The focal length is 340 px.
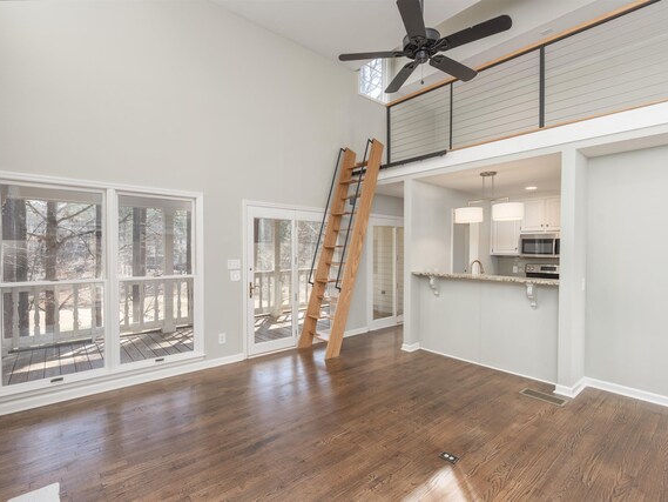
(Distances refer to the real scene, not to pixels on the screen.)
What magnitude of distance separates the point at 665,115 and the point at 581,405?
8.75 feet

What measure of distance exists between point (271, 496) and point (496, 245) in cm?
597

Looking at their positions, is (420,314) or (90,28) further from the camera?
(420,314)

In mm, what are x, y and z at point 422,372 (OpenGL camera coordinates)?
(1066, -1454, -4059)

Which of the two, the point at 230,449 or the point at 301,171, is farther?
the point at 301,171

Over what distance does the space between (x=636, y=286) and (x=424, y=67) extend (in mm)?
4776

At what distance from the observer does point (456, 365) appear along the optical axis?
428 cm

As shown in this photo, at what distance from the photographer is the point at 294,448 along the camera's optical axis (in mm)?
2564

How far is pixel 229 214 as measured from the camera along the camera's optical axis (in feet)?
14.4

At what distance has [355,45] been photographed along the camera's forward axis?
16.6 feet

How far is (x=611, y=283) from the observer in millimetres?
3408

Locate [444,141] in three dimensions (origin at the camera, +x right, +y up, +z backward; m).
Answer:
(2.32, 2.29, -7.04)

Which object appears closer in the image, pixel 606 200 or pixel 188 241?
pixel 606 200

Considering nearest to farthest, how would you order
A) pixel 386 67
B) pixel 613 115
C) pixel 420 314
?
pixel 613 115 < pixel 420 314 < pixel 386 67

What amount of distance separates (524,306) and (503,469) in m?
2.08

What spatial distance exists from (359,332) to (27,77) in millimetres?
5075

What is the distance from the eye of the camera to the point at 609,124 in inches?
120

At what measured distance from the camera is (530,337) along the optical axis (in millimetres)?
3794

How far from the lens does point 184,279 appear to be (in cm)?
420

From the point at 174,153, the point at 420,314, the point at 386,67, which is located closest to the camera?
the point at 174,153

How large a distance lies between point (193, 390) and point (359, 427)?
186 cm

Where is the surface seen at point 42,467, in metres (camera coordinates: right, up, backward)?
(-1.97, -1.47, -2.42)

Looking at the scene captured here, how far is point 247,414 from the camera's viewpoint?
10.2 feet
